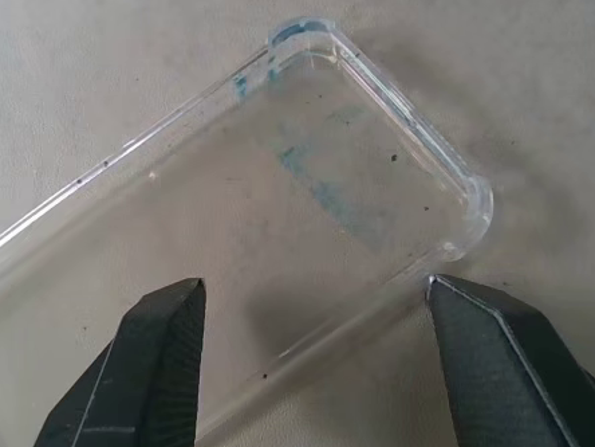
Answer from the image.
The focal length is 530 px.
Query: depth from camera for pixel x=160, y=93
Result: Roughly 12.5 centimeters.
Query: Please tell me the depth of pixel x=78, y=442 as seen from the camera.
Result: Roughly 5.9 centimeters.
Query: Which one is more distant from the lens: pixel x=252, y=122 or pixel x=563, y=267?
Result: Pixel x=252, y=122.
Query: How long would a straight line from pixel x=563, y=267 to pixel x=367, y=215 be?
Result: Roughly 3.8 centimeters.
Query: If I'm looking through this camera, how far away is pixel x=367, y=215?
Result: Roughly 11.0 centimeters.
